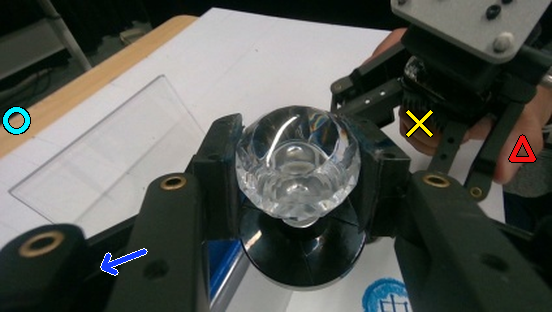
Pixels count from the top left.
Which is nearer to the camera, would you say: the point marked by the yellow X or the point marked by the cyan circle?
the point marked by the yellow X
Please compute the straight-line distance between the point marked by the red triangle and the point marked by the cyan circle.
55.0 centimeters
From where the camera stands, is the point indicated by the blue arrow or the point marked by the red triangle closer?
the point indicated by the blue arrow
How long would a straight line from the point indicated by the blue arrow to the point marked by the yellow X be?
19.4 centimeters
